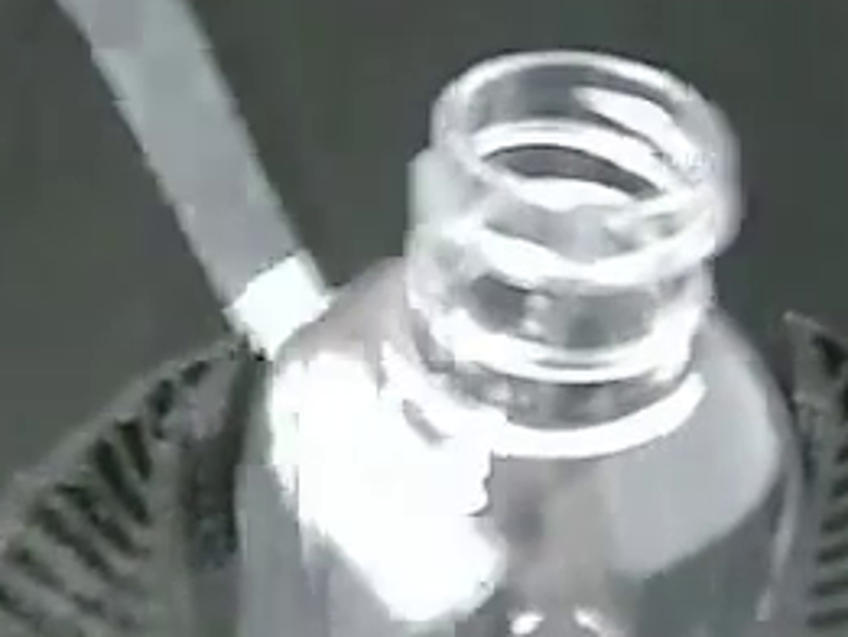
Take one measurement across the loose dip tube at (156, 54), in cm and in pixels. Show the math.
Actual size ≈ 1.8 cm
Edge pixels: (108, 83), (203, 27)
Size in the image = √((203 - 108)² + (83 - 27)²) = 110 px
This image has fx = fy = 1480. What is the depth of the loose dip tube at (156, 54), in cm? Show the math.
Depth = focal length · actual size / size in the image = 1480 · 1.8 / 110 = 24.2 cm
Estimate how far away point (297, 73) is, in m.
0.242
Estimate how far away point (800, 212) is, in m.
0.259
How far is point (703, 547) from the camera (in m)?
0.110
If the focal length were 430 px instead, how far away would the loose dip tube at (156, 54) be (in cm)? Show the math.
Depth = focal length · actual size / size in the image = 430 · 1.8 / 110 = 7.0 cm
